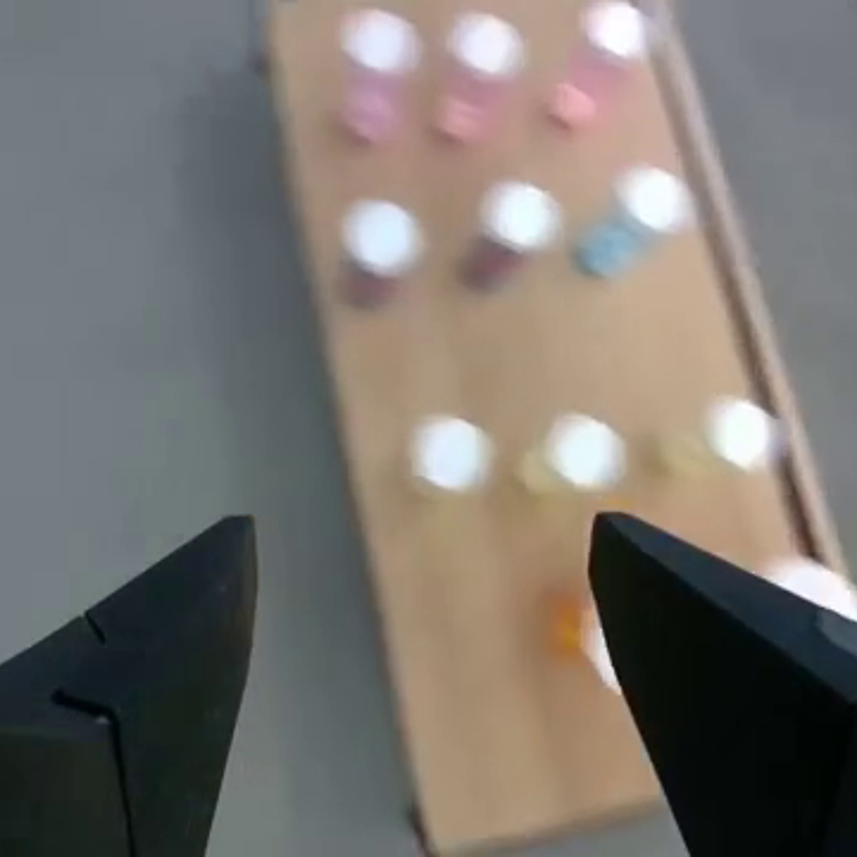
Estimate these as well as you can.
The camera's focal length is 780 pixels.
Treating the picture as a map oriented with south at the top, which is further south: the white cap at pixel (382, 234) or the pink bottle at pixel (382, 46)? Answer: the pink bottle
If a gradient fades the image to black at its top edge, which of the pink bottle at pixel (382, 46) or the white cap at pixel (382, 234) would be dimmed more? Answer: the pink bottle
